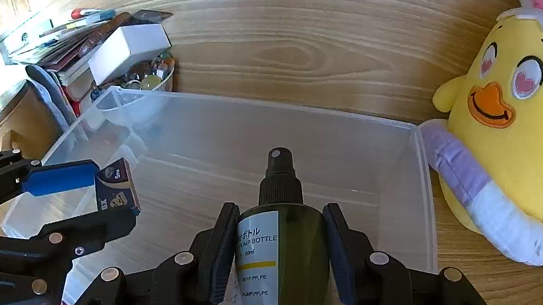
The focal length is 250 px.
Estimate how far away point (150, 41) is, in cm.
23.1
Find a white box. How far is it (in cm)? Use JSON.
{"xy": [132, 44], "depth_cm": 20.4}
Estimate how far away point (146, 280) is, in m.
0.071
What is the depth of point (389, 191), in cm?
17.3
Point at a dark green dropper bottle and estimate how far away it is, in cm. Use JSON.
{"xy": [282, 291], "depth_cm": 7.8}
